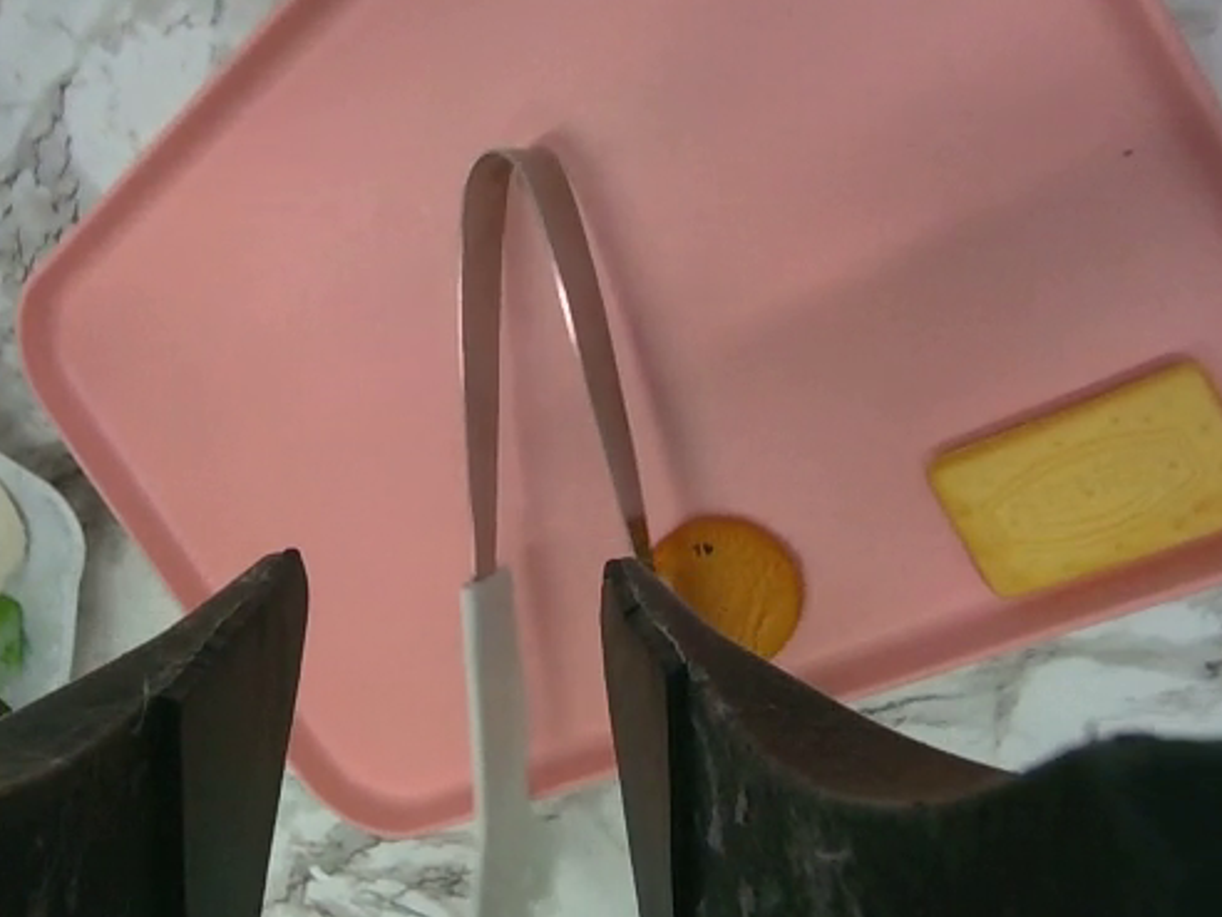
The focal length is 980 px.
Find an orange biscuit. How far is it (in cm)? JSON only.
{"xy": [731, 567], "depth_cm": 24.9}
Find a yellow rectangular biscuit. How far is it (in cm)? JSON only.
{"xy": [1133, 473], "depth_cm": 20.0}
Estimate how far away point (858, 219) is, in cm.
21.1
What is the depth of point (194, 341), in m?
0.300
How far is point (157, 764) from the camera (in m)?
0.086
